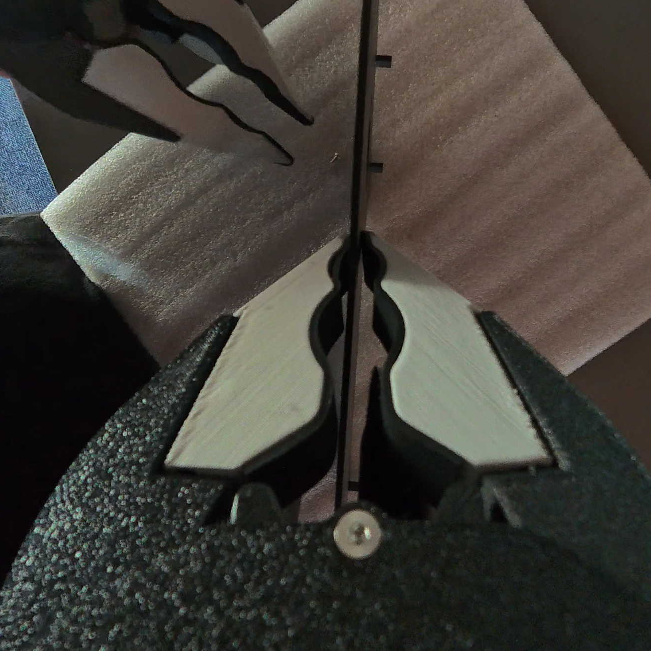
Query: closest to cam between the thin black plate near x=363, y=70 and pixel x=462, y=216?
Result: Should be the thin black plate near x=363, y=70.
